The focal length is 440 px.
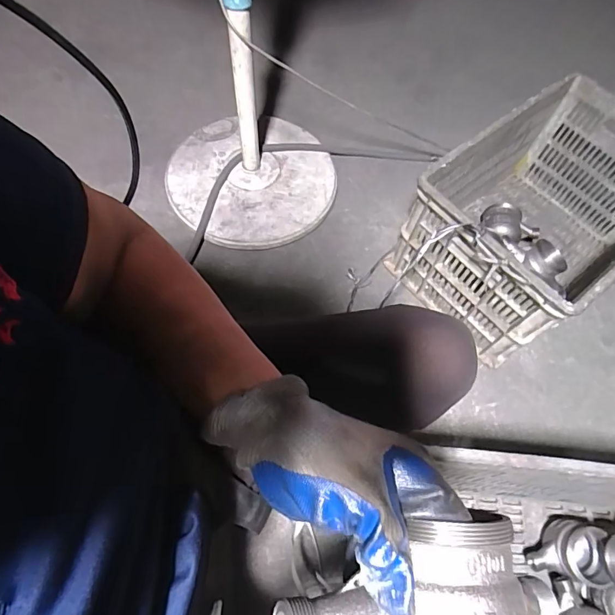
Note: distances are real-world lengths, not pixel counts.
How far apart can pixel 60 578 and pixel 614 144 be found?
1.043 metres

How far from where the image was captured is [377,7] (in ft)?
3.938

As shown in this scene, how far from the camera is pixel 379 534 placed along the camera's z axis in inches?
7.63

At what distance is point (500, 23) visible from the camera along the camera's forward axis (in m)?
1.211

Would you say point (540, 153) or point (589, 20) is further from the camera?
point (589, 20)

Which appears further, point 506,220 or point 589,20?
point 589,20

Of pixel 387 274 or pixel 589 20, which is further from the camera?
pixel 589 20

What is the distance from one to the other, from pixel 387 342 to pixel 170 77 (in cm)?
102.1

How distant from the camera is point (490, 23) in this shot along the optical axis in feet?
3.983

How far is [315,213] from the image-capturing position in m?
0.927

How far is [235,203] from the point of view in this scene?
0.919m

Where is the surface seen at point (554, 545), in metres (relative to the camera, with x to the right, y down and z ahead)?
(0.372, 0.357, 0.661)

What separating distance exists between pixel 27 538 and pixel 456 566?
0.596 feet

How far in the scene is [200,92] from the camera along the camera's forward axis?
1109 millimetres

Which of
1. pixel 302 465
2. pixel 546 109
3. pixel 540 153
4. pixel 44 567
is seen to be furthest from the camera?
pixel 540 153

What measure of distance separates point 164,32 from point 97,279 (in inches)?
42.33

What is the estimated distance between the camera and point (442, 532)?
21.0 cm

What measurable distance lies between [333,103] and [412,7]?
463 millimetres

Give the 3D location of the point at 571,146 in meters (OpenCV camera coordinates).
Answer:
(0.550, -0.337, 0.906)

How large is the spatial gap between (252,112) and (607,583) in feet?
3.085

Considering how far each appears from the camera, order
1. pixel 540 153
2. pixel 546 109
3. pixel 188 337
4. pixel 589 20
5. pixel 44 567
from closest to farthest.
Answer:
pixel 44 567
pixel 188 337
pixel 546 109
pixel 540 153
pixel 589 20

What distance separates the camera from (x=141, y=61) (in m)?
1.053

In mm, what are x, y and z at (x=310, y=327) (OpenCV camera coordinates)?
(3, 19, 428)
